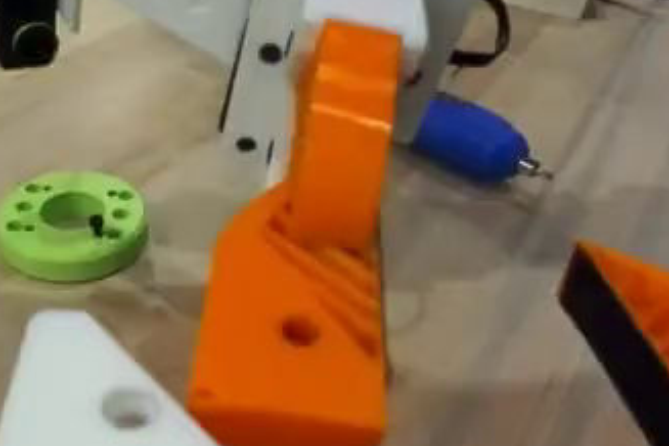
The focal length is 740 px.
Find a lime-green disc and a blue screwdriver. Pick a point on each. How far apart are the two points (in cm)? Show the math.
Lime-green disc: pixel (72, 215), depth ≈ 46.5 cm
Blue screwdriver: pixel (467, 138), depth ≈ 50.9 cm
Gap across the image ≈ 26.6 cm
Depth gap = 50.9 - 46.5 = 4.4 cm
Distance = √(gap across the image² + depth gap²) = √(26.6² + 4.4²) = 27.0 cm
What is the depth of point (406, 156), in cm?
55.2
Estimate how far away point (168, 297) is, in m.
0.419
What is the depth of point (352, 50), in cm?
16.6
